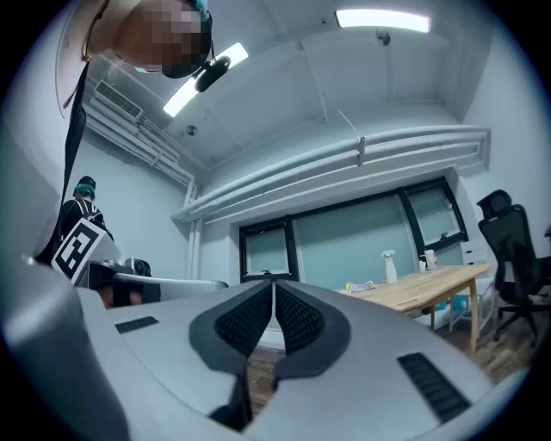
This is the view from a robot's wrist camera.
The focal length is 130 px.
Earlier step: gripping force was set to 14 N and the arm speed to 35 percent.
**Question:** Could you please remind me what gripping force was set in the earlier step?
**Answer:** The gripping force was set to 14 N.

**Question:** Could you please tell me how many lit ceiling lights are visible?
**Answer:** Two lights

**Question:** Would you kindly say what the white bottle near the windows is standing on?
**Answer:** On the wooden table

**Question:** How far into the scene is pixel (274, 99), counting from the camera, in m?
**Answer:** 1.54 m

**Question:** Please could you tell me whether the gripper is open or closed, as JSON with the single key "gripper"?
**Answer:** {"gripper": "closed"}

